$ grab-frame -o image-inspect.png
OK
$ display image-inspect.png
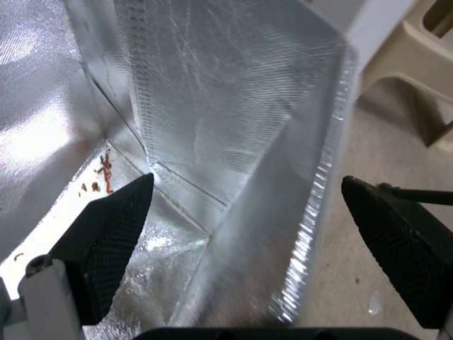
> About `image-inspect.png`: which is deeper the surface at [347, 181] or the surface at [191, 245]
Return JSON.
{"estimate": "surface at [191, 245]"}
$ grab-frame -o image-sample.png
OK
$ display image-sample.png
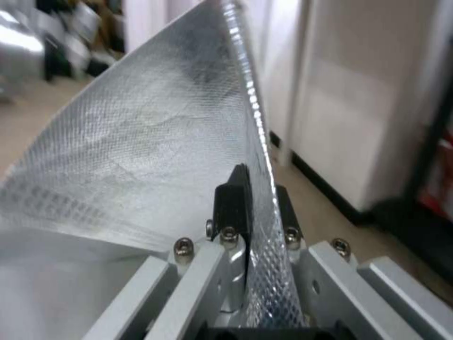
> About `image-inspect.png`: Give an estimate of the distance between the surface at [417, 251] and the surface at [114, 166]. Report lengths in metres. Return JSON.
{"estimate_m": 0.321}
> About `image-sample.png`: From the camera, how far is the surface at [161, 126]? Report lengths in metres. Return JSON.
{"estimate_m": 0.171}
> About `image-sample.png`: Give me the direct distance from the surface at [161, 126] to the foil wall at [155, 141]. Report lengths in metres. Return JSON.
{"estimate_m": 0.010}
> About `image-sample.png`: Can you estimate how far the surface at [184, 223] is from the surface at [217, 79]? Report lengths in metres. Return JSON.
{"estimate_m": 0.088}
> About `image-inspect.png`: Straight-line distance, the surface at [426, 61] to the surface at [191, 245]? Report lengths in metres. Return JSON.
{"estimate_m": 0.435}
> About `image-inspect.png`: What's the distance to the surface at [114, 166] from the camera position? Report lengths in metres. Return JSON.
{"estimate_m": 0.310}
